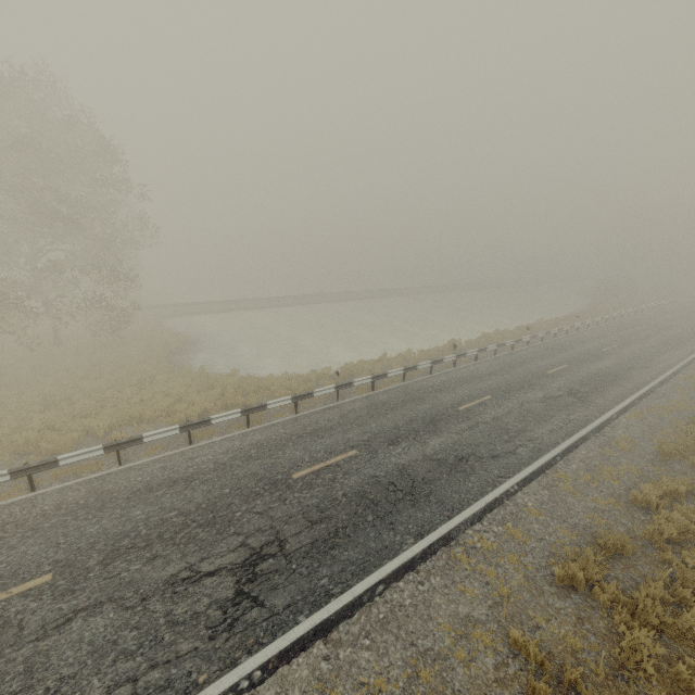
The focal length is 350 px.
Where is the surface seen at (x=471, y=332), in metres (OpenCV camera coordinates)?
(11.28, -1.33, 31.52)

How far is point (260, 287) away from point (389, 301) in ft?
110

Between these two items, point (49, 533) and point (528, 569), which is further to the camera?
point (49, 533)

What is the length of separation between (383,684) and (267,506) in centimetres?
434

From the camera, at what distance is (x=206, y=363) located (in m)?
21.9

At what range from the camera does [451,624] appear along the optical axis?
6.07m

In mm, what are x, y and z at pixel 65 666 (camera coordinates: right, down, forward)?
(-4261, 4819, 5254)

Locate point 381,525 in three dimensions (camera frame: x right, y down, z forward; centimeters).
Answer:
(79, 410, 802)

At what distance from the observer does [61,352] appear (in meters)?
22.5

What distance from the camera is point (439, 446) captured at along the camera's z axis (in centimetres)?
1119

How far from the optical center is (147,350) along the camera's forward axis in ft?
76.8

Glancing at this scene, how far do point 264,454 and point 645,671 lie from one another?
30.1ft

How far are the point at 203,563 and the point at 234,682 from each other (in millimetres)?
2299

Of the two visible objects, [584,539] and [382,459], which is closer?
[584,539]

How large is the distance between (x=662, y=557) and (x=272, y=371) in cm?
1736

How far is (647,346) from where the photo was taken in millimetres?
23203

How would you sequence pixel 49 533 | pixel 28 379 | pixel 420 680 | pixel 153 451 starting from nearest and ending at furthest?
pixel 420 680
pixel 49 533
pixel 153 451
pixel 28 379

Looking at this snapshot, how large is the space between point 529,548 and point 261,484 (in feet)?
21.6

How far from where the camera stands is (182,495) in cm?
893

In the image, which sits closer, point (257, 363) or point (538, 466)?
point (538, 466)

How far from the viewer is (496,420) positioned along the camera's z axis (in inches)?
509

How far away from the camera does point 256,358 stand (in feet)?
75.8

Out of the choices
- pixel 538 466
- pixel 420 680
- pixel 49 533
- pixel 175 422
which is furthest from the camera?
pixel 175 422
